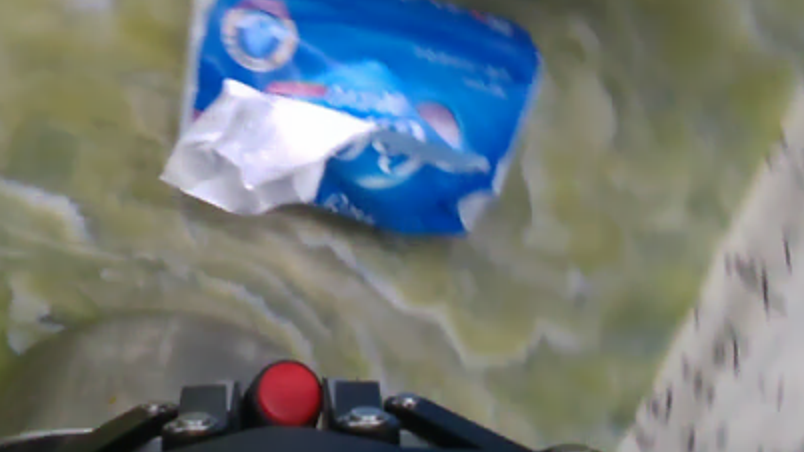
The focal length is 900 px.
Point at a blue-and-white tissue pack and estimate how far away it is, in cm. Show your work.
Location: (361, 85)
Edge pixels: (189, 71), (518, 129)
Size in the image = √((518 − 189)² + (129 − 71)²) = 334 px
True size ≈ 14.1 cm
Depth = focal length × true size ÷ size in the image = 900 × 14.1 ÷ 334 = 38.0 cm
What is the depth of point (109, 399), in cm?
36.7
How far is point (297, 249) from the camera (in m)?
0.459
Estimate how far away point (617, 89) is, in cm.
41.8
